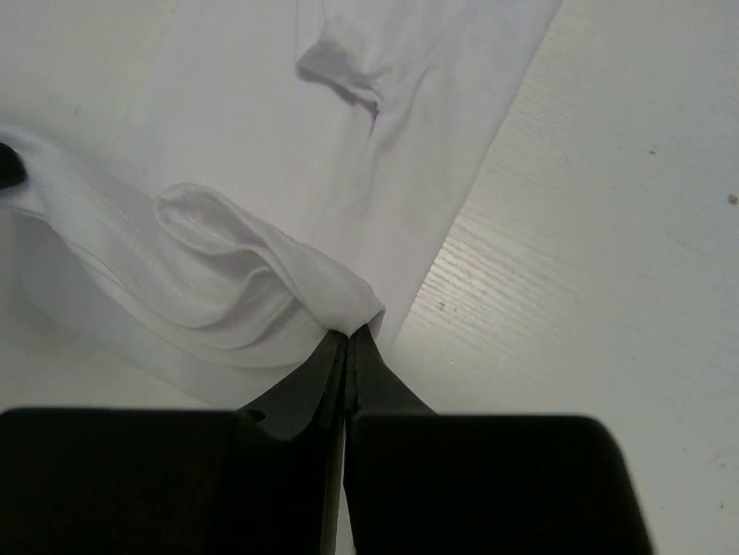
How much distance separates the camera from the surface at (327, 349)? Use millimeters. Answer in a sentence.
It's 116 mm away.
Is distance camera to the surface at (395, 340) smaller than 500 mm?
Yes.
From the camera, how far is the surface at (574, 148)? Use millimeters. Answer in a sentence.
It's roughly 271 mm from the lens.
How far is the surface at (144, 153) from me, looking through this camera? Use millimeters. Tell me briefly.
Somewhere near 276 mm.
Tell me the distance from the viewpoint to the surface at (656, 378). Use millimeters. Answer in a sentence.
It's about 264 mm away.
What depth would a depth sensor at the camera report for the surface at (56, 134)? Use millimeters. Tell me briefly.
About 277 mm from the camera.
